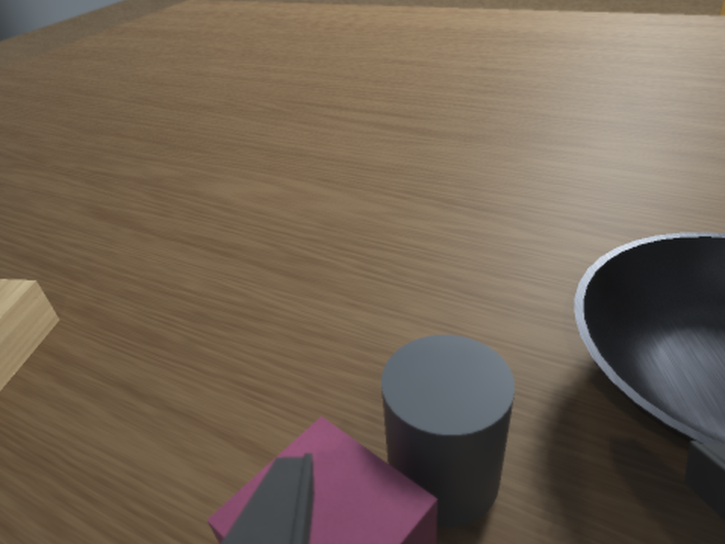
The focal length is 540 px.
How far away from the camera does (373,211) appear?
304 millimetres

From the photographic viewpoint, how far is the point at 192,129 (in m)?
0.419

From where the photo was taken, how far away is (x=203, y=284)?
263 mm

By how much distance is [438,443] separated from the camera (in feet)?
0.438

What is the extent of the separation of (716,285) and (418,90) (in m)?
0.289

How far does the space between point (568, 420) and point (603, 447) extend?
14 mm

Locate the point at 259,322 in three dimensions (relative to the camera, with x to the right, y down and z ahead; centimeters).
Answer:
(-4.5, 2.2, 23.8)

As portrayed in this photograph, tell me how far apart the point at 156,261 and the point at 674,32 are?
1.622 feet

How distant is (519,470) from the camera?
0.171 metres

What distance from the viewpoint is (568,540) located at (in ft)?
0.501

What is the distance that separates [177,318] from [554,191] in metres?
0.210

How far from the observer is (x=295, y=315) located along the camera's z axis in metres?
0.239

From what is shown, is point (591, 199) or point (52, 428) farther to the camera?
point (591, 199)

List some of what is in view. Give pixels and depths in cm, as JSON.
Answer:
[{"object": "bowl", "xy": [724, 343], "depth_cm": 20.3}, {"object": "cylinder", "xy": [448, 422], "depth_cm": 13.4}]

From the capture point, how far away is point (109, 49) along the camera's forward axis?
2.053 ft

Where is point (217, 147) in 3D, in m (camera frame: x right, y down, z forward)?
(-0.103, -0.087, 0.389)
